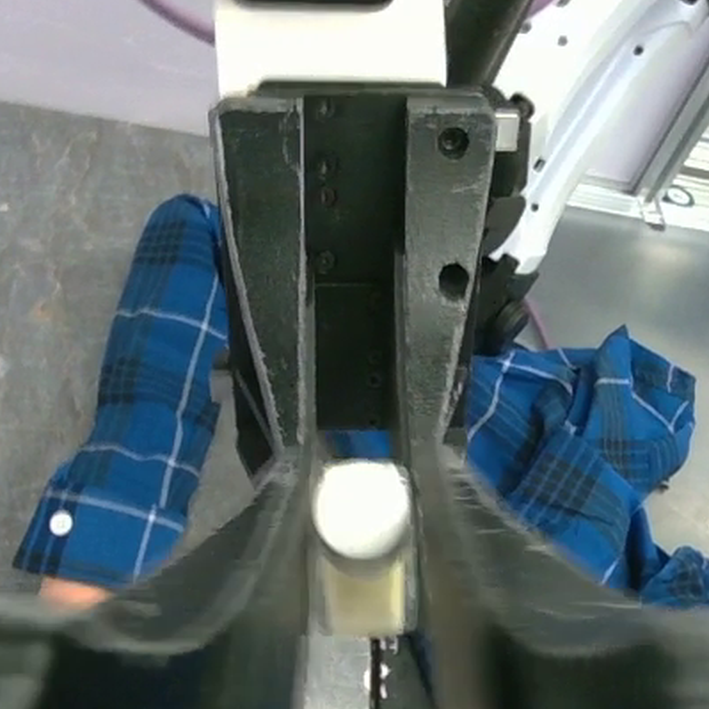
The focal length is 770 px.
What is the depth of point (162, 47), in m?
0.743
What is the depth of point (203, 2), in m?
0.709
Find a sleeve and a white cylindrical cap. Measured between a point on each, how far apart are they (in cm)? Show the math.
Sleeve: at (109, 521), depth ≈ 44.8 cm
White cylindrical cap: at (365, 485), depth ≈ 12.4 cm
Offset in the image plane ≈ 17.2 cm
Depth offset = 44.8 - 12.4 = 32.4 cm
Straight-line distance = √(offset in the image plane² + depth offset²) = √(17.2² + 32.4²) = 36.7 cm
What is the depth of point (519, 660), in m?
0.053
